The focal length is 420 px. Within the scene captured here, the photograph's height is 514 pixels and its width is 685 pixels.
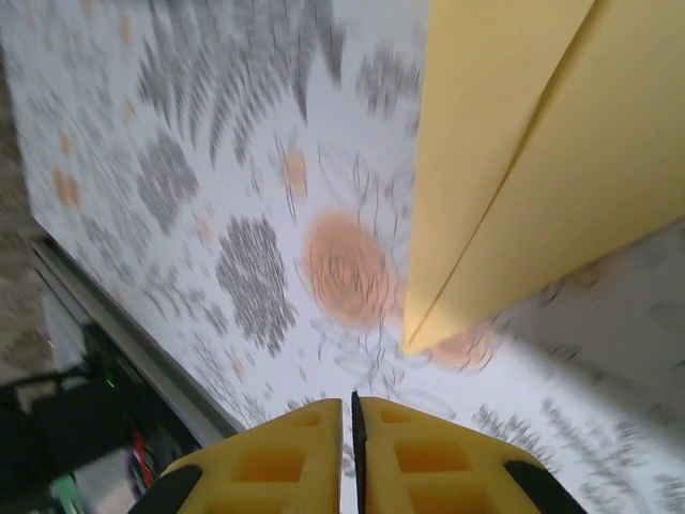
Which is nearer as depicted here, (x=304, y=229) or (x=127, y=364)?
(x=304, y=229)

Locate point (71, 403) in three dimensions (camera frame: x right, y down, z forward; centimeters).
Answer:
(-20.5, 11.0, 30.9)

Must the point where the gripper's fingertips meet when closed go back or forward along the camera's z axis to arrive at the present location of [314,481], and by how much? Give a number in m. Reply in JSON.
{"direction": "back", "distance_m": 0.035}

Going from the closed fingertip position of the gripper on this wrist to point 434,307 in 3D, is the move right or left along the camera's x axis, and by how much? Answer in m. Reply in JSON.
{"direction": "right", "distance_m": 0.025}

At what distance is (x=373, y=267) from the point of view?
137mm

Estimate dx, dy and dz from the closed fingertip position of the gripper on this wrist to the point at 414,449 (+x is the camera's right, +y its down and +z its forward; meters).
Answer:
(0.010, -0.003, -0.023)

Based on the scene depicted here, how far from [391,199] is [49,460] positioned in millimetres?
315

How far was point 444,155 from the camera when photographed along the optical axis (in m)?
0.111

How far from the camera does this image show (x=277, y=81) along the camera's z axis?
15.0 centimetres

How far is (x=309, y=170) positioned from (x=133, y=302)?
0.740 ft

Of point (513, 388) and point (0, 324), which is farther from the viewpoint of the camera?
point (0, 324)

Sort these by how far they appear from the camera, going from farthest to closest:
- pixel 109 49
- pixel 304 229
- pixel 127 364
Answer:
pixel 127 364 > pixel 109 49 > pixel 304 229

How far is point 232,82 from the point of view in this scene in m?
0.168

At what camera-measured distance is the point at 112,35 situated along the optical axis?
23.8cm

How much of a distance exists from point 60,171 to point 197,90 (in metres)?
0.268

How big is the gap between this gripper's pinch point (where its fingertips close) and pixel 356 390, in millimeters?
63

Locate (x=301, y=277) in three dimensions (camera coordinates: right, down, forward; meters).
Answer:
(-0.017, 0.008, 0.164)

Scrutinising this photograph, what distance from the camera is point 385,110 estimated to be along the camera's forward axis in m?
0.121

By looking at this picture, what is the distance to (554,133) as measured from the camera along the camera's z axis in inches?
3.60

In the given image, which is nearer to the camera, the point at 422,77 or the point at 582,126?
the point at 582,126

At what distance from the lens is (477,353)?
0.381 ft

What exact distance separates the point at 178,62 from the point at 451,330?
173 millimetres

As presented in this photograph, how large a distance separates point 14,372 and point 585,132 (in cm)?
72.4

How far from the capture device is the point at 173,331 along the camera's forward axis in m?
0.265

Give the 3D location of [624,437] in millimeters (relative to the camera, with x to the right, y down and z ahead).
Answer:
(64, 41, 94)

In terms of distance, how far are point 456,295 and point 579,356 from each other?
0.034 metres

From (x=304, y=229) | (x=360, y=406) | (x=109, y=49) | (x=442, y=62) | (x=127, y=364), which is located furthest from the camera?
(x=127, y=364)
